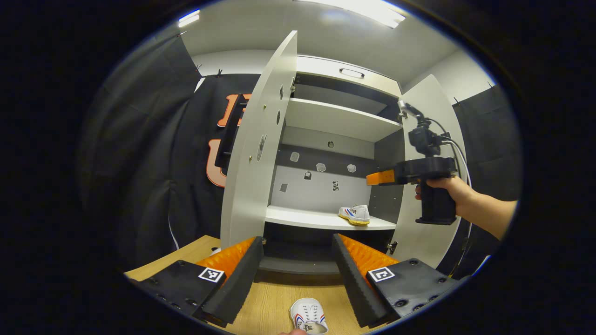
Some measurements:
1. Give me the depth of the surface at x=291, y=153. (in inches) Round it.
~26 inches
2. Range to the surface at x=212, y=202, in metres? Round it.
~0.76 metres
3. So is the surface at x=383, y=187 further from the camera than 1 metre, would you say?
No
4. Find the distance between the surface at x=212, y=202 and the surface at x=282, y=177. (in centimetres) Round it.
~49 centimetres
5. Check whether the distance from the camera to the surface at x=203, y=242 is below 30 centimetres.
No
